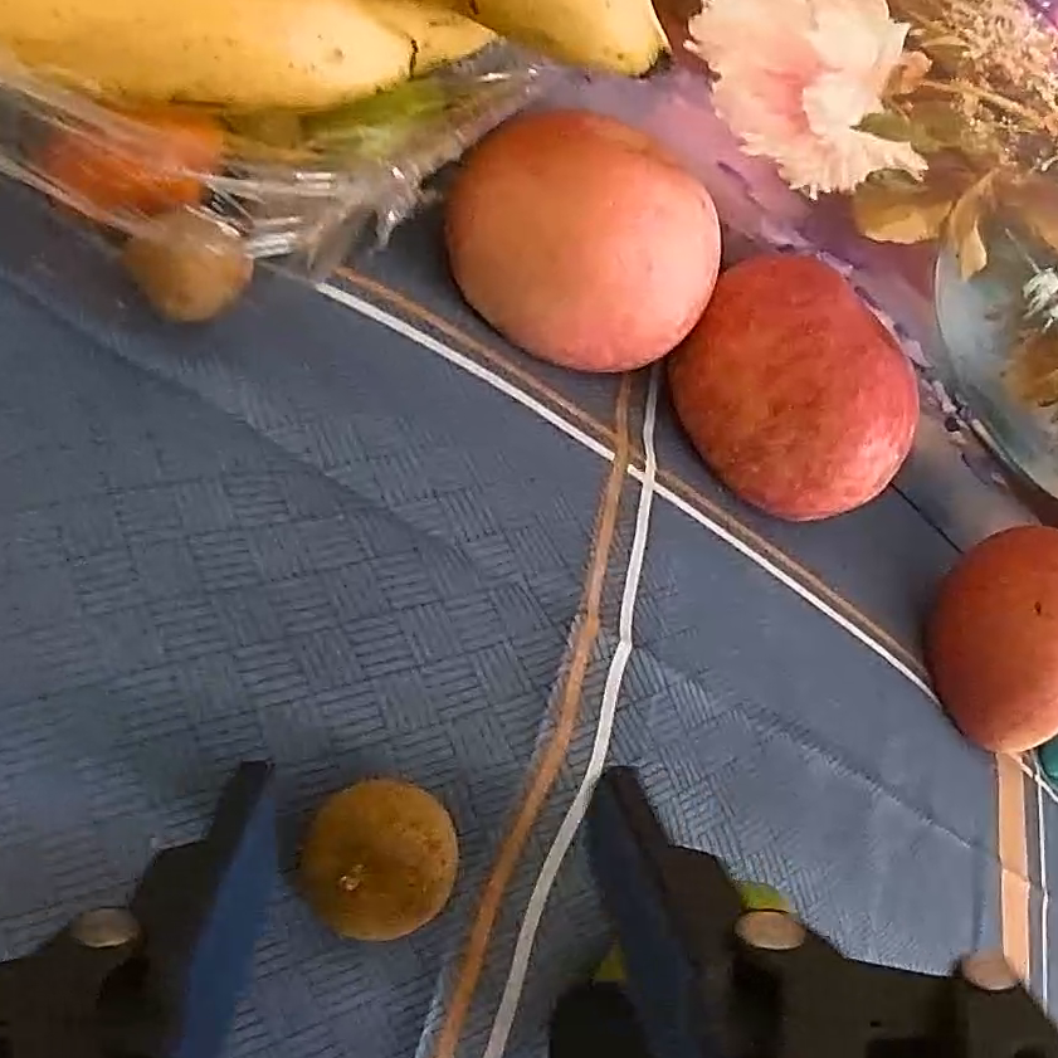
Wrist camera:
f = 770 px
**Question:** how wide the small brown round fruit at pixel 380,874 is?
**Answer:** 0.025 m or so.

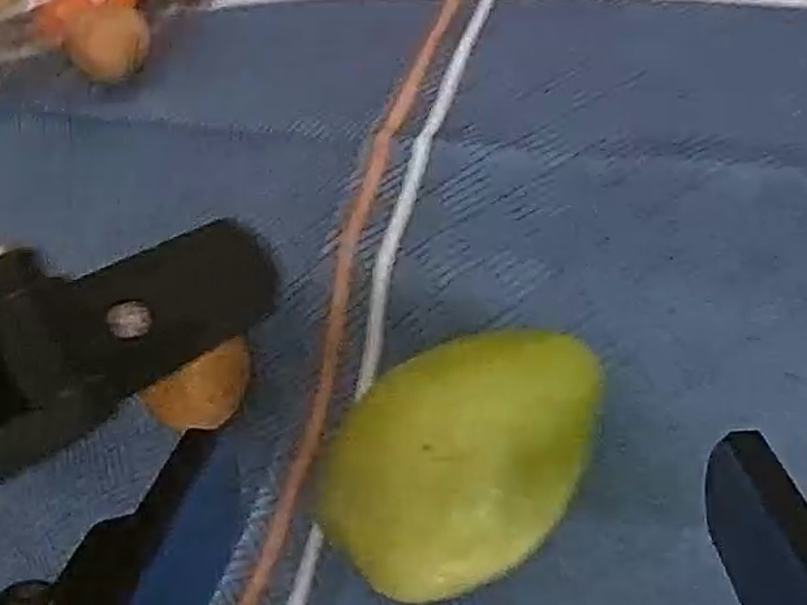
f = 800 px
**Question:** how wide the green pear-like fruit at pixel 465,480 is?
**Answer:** 0.038 m or so.

